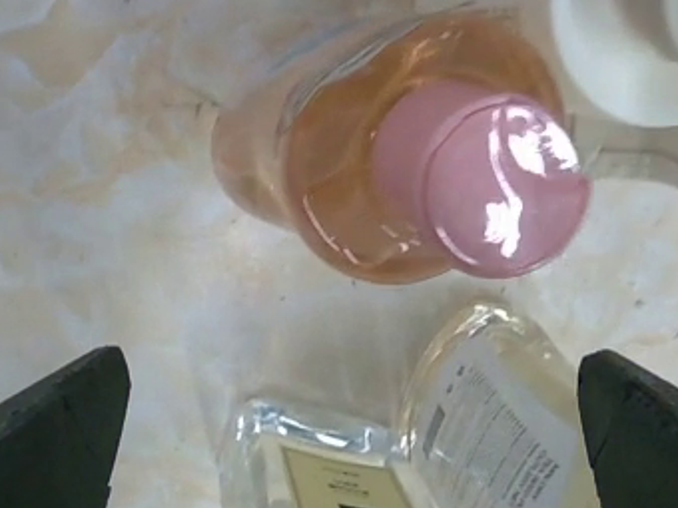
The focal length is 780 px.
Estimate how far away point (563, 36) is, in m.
0.194
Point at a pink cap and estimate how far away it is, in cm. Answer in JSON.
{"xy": [473, 160], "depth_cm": 12.2}
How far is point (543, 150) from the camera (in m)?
0.123
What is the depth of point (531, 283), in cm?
35.7
